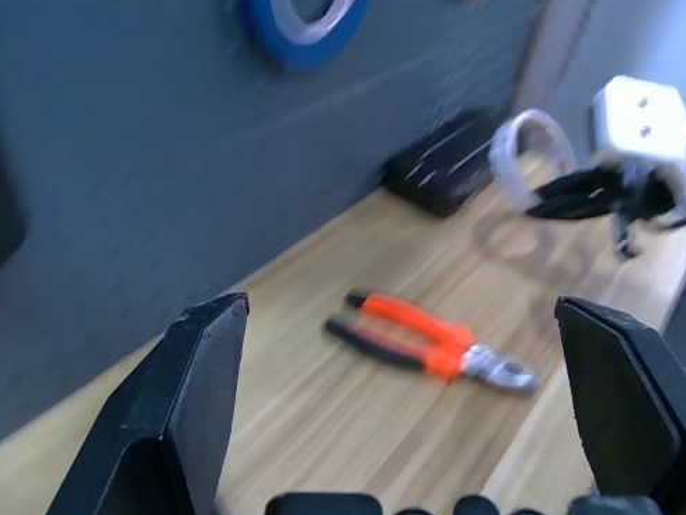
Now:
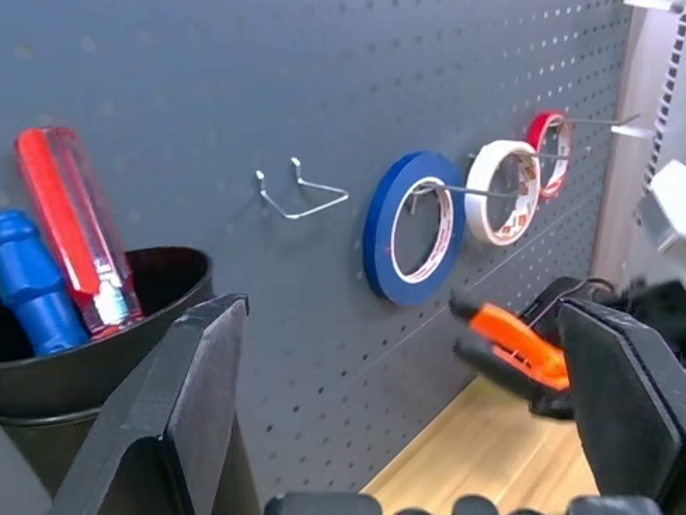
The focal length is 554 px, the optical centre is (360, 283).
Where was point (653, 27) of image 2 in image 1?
out of view
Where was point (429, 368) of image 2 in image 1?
[318, 165]
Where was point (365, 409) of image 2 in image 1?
[235, 193]
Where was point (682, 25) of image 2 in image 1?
out of view
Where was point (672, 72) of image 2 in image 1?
out of view
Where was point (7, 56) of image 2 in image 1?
out of view
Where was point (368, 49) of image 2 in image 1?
out of view
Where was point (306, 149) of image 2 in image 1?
out of view
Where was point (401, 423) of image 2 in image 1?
[280, 222]
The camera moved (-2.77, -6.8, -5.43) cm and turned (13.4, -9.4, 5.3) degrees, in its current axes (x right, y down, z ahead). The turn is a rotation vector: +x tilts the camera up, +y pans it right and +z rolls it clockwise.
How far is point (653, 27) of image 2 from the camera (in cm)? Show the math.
Same point in image 1: out of view, so can't triangulate
Depth ≈ 94.0 cm
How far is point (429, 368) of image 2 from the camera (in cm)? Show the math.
Same point in image 1: (318, 165)
Lens distortion: small
Corrected for the turn = (318, 165) rotated by (-13.4, 9.4, -5.3) degrees = (405, 296)
Parallax in y = 296 - 368 = -72 px
Pixels from centre = 296 - 283 = 13 px
Depth = (focal length × move down - pixels from centre × move ahead) / parallax = (554 × (-6.8) - 13 × (-5.43)) / (-72) = (-3767.2 - (-70.59)) / (-72) = -3696.61 / (-72) = 51.3 cm
